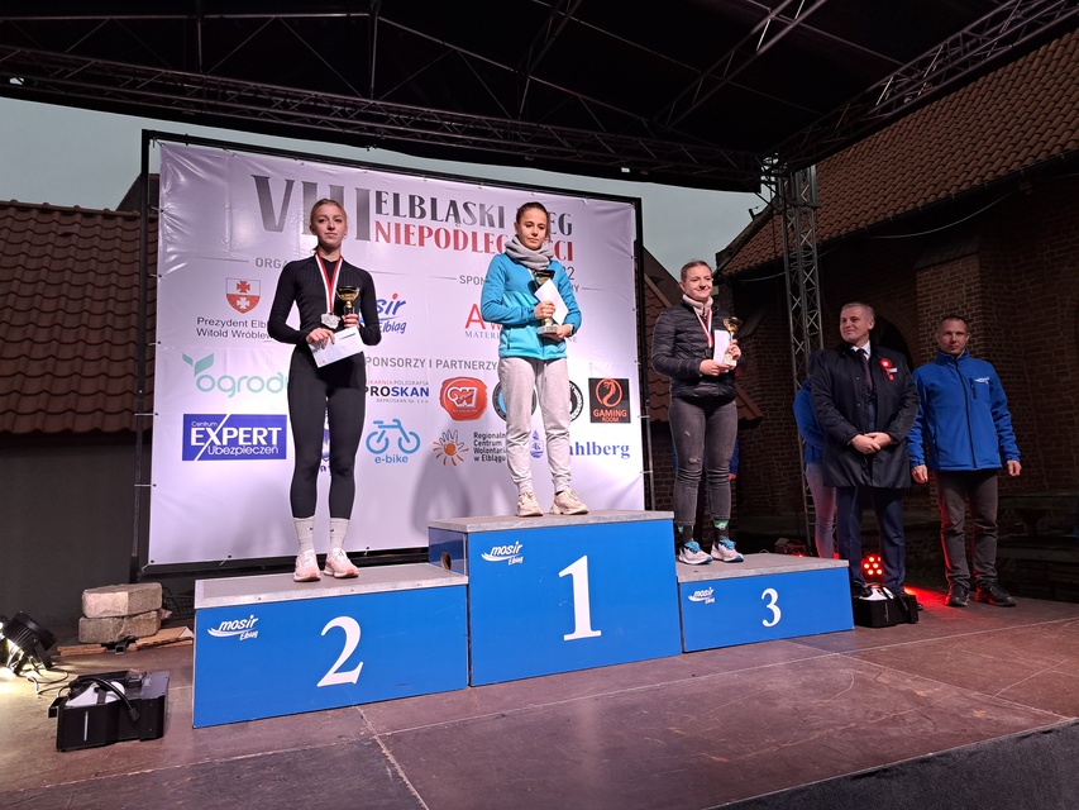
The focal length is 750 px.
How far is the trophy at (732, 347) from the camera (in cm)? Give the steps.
Edges: (732, 317), (732, 367)
Physical span ≈ 27.7 cm
Span in pixels = 367 − 317 = 50 px
Distance = focal length × physical span ÷ span in pixels = 750 × 27.7 ÷ 50 = 415.5 cm
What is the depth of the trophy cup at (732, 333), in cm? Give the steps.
Edges: (732, 317), (731, 367)
Physical span ≈ 27.9 cm
Span in pixels = √((732 − 731)² + (367 − 317)²) = 50 px
Distance = focal length × physical span ÷ span in pixels = 750 × 27.9 ÷ 50 = 418.5 cm
